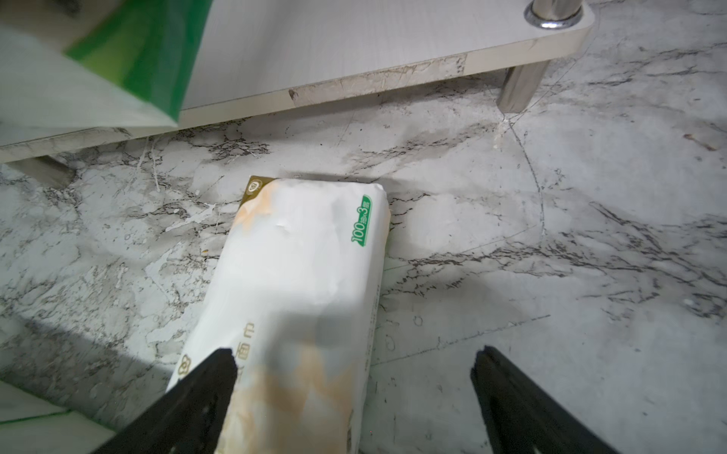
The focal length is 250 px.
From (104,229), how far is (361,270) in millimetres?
272

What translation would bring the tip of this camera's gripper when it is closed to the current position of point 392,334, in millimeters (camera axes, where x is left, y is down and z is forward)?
(-24, 17, 67)

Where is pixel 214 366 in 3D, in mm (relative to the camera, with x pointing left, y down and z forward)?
(46, 45, 84)

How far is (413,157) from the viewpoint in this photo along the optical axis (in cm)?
21.4

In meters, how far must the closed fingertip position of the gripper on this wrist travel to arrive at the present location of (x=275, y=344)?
0.040

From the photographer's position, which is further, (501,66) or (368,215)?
(501,66)

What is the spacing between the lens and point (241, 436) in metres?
0.103

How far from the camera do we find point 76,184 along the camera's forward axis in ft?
0.926

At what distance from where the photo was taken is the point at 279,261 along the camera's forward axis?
0.131m

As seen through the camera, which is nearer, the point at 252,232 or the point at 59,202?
the point at 252,232

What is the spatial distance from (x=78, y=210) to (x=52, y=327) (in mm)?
114

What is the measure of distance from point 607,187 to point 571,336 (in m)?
0.101

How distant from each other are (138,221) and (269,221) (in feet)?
0.609

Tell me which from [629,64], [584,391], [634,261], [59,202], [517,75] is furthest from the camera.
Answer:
[59,202]

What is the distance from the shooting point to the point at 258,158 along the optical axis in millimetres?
247

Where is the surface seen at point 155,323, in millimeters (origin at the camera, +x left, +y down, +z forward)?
(152, 74, 195)

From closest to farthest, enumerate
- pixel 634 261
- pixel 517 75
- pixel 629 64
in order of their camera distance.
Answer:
pixel 634 261 → pixel 517 75 → pixel 629 64

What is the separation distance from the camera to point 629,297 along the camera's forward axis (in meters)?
0.148

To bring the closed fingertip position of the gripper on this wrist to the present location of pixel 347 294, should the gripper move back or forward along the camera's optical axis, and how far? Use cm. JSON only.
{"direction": "forward", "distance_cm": 2.6}

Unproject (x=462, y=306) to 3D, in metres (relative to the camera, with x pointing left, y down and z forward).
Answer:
(-0.069, 0.051, 0.161)

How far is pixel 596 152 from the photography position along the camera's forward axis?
0.186 meters

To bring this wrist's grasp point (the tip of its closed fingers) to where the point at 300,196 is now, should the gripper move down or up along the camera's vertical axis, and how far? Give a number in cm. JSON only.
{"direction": "up", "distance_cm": 6.3}

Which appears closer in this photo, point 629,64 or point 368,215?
point 368,215

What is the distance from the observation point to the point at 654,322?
0.141 meters

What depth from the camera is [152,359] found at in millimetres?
184

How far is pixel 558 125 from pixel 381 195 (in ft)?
0.544
